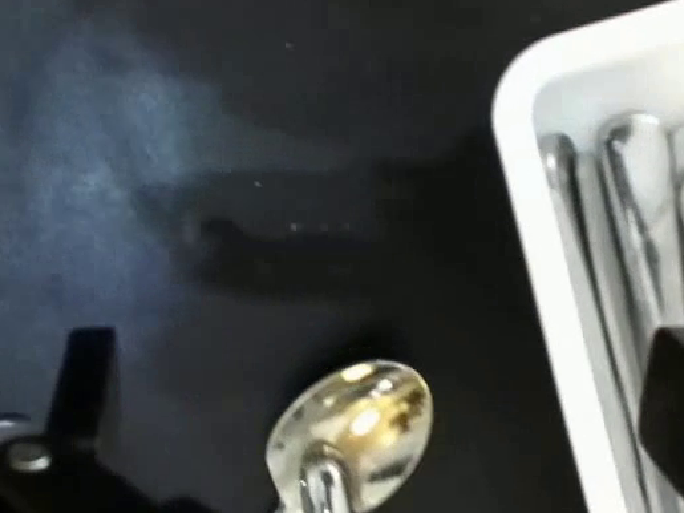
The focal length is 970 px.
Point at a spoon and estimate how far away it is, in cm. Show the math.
Position in the image: (351, 435)
Edge pixels: (275, 424), (394, 491)
Apparent span = √((394 − 275)² + (491 − 424)²) = 137 px
Real span ≈ 4.1 cm
Distance from the camera = focal length × real span / apparent span = 970 × 4.1 / 137 = 29.0 cm
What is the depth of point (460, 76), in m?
0.270
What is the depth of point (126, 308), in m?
0.285
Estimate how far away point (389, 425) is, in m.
0.284
